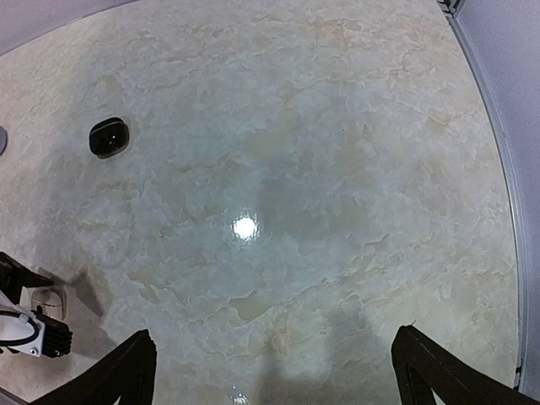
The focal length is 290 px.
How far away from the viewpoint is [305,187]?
30.4 cm

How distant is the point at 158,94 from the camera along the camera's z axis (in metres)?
0.349

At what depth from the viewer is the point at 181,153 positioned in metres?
0.323

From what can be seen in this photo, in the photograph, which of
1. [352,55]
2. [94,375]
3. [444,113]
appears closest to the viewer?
[94,375]

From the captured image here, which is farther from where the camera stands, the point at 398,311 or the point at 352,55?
the point at 352,55

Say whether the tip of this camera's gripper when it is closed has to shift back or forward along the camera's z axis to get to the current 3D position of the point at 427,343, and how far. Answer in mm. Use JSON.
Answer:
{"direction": "back", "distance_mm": 20}

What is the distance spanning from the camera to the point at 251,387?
254 millimetres

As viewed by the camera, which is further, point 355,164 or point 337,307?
point 355,164

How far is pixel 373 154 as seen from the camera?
310mm

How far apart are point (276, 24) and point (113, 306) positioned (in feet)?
1.427

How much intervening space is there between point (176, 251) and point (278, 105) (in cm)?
20.6

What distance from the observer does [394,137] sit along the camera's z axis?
1.028ft

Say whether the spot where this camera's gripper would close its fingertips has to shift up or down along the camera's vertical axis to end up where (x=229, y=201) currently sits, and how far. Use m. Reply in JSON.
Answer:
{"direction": "up", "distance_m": 0.053}

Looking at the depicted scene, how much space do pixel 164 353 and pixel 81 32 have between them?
574mm

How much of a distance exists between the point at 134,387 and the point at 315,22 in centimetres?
45.3

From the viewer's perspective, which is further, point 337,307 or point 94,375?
point 337,307

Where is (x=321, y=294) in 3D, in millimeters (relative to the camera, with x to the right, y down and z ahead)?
(50, 93, 276)

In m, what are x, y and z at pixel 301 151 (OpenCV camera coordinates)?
(0.034, -0.055, 0.315)

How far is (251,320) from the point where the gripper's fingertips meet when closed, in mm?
193

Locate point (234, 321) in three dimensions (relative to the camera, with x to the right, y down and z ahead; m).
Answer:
(-0.037, 0.122, 0.273)

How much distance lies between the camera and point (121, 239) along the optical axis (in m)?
0.302

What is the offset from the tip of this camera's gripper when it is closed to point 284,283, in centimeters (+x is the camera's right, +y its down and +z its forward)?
(1.2, 3.0, 18.7)

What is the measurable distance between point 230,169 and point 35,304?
333 mm

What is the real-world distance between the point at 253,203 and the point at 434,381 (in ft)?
0.834

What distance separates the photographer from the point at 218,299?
0.280m

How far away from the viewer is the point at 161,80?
35.5cm

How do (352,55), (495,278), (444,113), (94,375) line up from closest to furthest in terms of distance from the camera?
(94,375) → (495,278) → (444,113) → (352,55)
